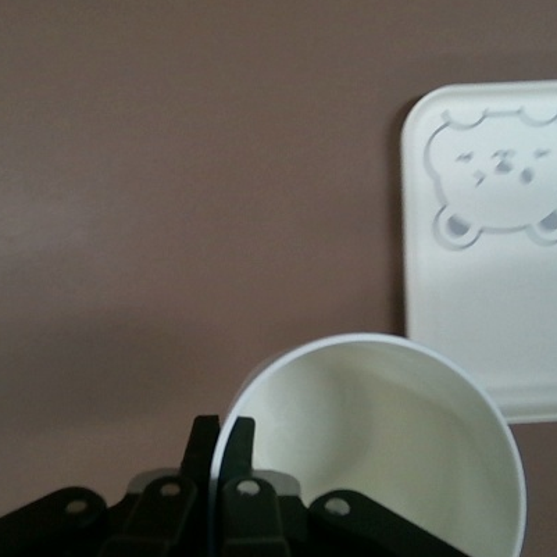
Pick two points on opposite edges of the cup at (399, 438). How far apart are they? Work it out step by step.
Actual span ≈ 8.5 cm
Edge pixels: (242, 388), (524, 479)
Span in the image = sqrt((524 - 242)^2 + (479 - 388)^2) = 296 px
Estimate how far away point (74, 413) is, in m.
0.365
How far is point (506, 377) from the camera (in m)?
0.362
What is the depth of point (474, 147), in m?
0.349
